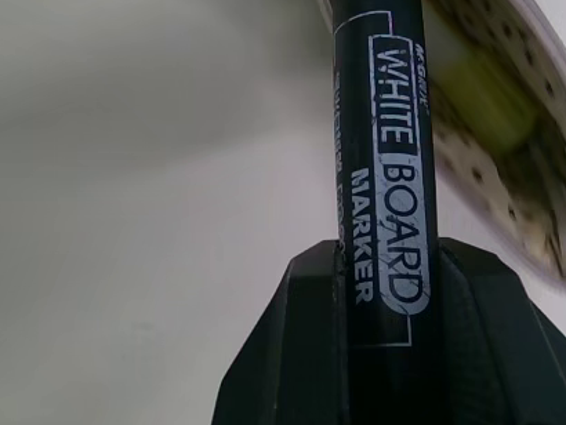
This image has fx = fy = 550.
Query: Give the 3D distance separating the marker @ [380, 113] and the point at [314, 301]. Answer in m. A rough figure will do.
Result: roughly 0.04m
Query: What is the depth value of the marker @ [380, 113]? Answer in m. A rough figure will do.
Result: The depth is 0.09m.
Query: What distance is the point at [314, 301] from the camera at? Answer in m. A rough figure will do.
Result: The depth is 0.07m.
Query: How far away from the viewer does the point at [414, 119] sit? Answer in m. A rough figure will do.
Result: 0.09m or so.
